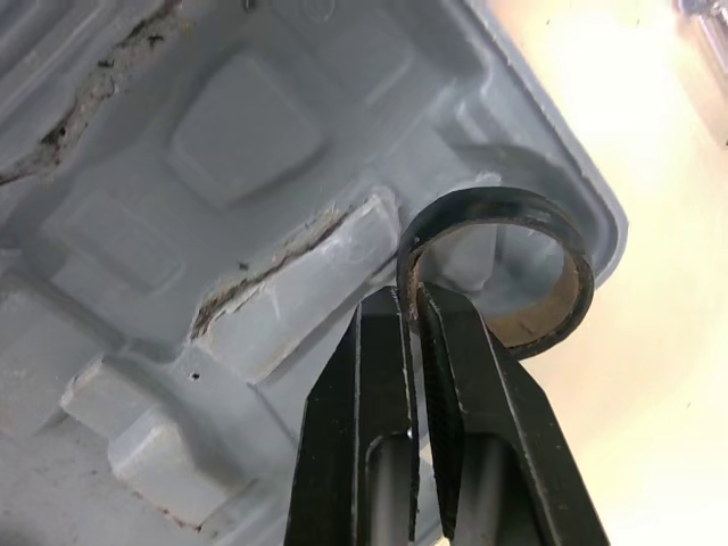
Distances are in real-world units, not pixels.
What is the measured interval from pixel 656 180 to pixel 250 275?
0.115 m

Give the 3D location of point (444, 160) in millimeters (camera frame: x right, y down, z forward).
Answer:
(19, -27, 105)

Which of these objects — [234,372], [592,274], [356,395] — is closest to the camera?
[356,395]

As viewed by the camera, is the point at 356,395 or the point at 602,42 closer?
the point at 356,395

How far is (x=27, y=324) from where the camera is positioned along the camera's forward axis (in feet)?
0.333

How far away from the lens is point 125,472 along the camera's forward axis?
10.8cm

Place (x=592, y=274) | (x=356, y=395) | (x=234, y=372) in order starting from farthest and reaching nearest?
(x=234, y=372) → (x=592, y=274) → (x=356, y=395)

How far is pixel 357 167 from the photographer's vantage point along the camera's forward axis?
0.340ft

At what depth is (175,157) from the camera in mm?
98

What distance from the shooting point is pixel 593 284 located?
0.090 meters

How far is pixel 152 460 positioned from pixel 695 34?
17.8cm

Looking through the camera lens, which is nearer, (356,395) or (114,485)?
(356,395)

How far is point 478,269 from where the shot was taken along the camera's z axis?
0.373ft

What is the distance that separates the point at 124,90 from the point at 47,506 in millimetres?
107

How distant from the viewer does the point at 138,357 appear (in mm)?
108

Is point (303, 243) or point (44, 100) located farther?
point (303, 243)

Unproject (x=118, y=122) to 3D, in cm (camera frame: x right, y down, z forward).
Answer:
(-5.1, -3.1, 9.2)

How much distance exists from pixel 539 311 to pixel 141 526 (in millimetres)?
119

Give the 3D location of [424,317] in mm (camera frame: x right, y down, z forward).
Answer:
(12, 9, 88)

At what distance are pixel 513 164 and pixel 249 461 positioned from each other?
10.1cm

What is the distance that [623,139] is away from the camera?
0.121 metres

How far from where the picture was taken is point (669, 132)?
12.3 cm

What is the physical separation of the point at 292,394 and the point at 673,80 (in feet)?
0.434
